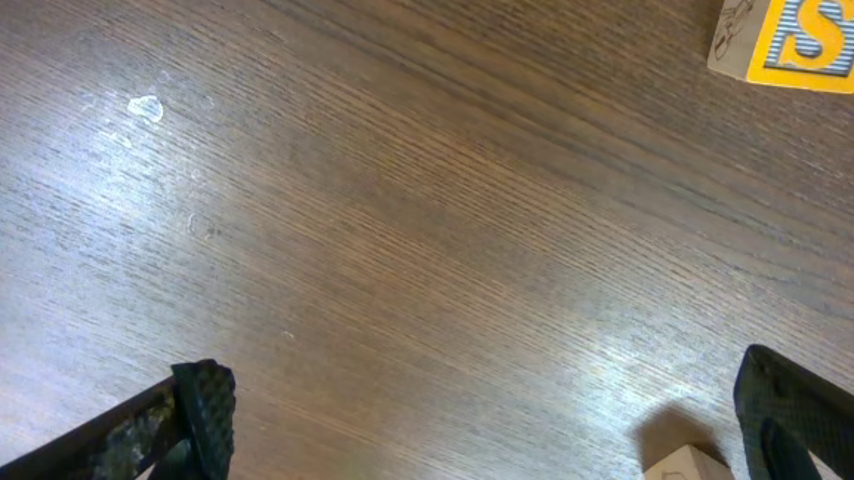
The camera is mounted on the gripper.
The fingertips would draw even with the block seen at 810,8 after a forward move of 2.4 inches.
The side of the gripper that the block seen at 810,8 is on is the right.
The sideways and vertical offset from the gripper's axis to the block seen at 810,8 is 3.4 inches to the right and 2.6 inches up.
